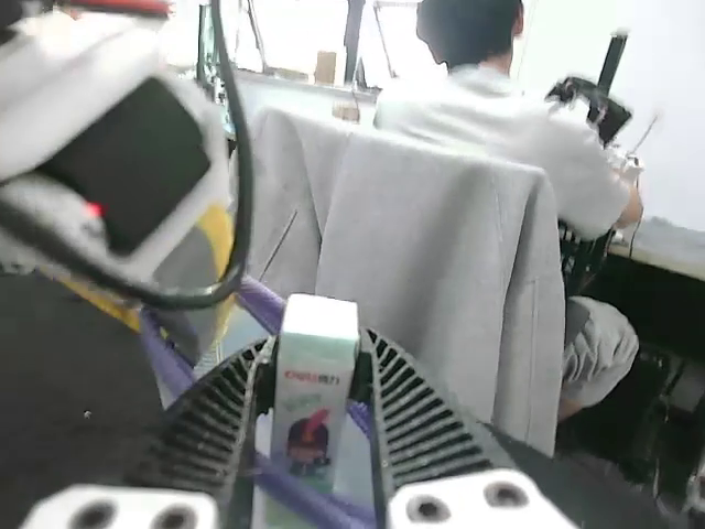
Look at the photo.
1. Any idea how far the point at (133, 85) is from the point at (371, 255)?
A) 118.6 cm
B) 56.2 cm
B)
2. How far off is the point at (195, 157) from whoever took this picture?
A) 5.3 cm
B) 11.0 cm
B)
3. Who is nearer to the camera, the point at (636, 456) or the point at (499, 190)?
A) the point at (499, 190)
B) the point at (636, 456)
A)
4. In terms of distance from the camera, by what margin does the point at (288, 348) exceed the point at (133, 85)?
2.1 cm
